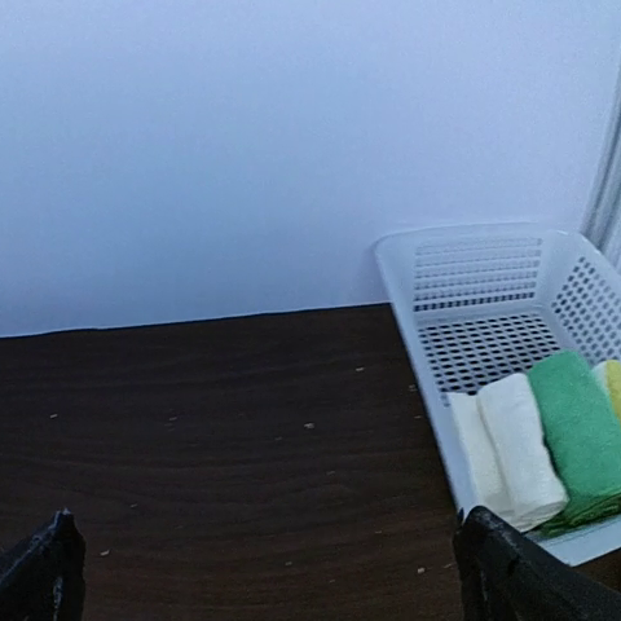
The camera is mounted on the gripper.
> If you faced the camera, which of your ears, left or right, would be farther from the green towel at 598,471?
Right.
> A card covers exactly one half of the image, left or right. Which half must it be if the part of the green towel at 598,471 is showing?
Left.
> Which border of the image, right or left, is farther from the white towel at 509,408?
Left.
